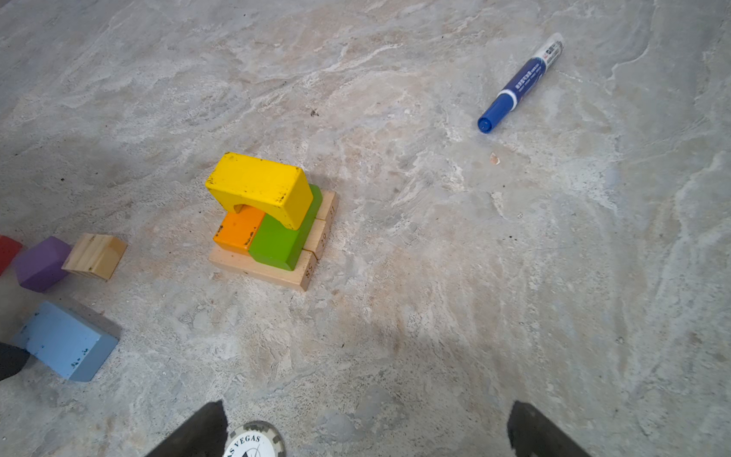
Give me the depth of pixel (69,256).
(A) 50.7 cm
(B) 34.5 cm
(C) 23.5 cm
C
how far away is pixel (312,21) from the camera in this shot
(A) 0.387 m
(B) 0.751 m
A
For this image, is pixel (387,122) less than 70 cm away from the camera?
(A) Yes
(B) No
A
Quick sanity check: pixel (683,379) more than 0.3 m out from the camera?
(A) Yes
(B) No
B
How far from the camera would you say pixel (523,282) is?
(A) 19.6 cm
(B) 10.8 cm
A
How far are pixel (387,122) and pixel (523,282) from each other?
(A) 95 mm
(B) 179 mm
B
